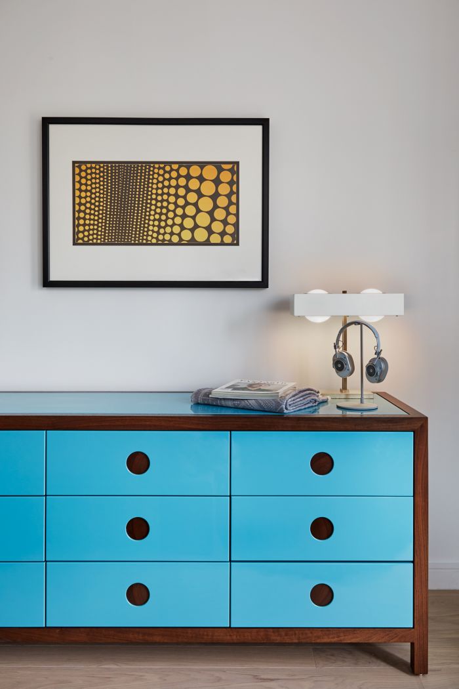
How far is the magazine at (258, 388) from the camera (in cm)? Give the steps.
Endpoints: (212, 390), (295, 389)
True size ≈ 28.0 cm
Size in pixels = √((295 − 212)² + (390 − 389)²) = 83 px
Focal length ≈ 570 px
Distance = focal length × true size ÷ size in pixels = 570 × 28.0 ÷ 83 = 192.3 cm
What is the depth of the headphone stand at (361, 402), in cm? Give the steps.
Endpoints: (357, 320), (357, 412)
True size ≈ 30.8 cm
Size in pixels = 412 − 320 = 92 px
Distance = focal length × true size ÷ size in pixels = 570 × 30.8 ÷ 92 = 190.8 cm
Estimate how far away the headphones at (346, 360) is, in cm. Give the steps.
Endpoints: (369, 323), (369, 382)
True size ≈ 19.9 cm
Size in pixels = 382 − 323 = 59 px
Distance = focal length × true size ÷ size in pixels = 570 × 19.9 ÷ 59 = 192.3 cm
